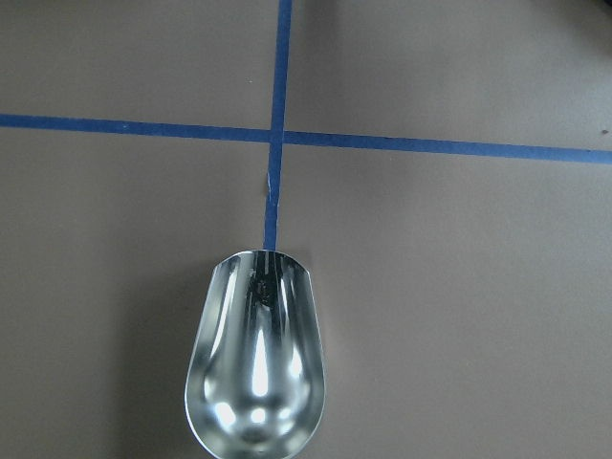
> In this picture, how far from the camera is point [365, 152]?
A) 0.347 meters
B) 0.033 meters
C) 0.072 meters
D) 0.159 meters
A
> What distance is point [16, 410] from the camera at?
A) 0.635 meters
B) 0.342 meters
B
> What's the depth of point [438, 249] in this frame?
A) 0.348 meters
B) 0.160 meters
A
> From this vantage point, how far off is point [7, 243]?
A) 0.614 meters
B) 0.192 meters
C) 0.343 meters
C
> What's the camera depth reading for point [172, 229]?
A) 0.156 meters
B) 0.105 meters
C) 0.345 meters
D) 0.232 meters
C
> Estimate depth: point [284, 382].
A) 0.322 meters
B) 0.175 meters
A
